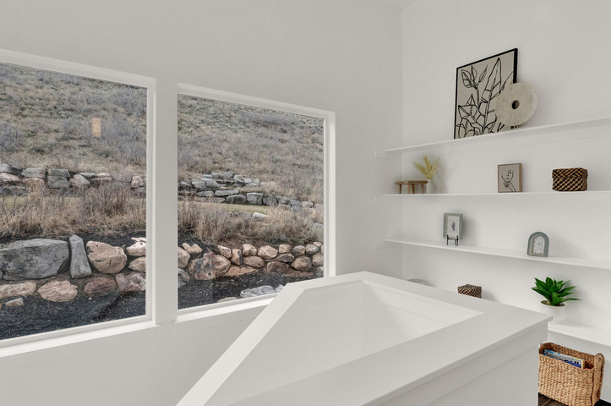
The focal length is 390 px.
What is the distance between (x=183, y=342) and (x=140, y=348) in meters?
0.25

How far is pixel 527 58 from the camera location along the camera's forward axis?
2.56 m

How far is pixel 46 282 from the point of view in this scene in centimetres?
236

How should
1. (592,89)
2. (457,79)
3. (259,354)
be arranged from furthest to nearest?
(457,79), (592,89), (259,354)

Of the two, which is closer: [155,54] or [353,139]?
[155,54]

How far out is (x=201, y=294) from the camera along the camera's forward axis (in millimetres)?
2748

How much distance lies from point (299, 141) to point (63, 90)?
153 centimetres

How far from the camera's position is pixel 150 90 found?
2602 mm

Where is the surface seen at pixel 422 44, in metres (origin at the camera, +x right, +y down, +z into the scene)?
(1.04, -1.39, 3.36)

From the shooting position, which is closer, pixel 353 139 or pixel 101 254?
pixel 101 254

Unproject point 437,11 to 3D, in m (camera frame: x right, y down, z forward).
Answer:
(1.12, -1.61, 3.21)

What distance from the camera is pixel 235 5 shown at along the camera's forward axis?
2.78 m

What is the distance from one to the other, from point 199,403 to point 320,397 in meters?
0.58

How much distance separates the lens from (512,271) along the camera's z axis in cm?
268

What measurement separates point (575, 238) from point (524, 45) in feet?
4.49

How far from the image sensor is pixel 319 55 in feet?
10.2

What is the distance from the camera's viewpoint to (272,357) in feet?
5.18

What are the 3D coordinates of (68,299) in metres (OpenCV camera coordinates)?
(-1.35, 0.56, 2.40)

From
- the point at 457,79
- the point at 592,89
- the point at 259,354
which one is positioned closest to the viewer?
the point at 259,354

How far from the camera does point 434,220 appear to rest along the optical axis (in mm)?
3274

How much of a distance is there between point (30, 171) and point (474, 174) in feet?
9.47

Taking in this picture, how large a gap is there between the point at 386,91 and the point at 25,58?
252 cm
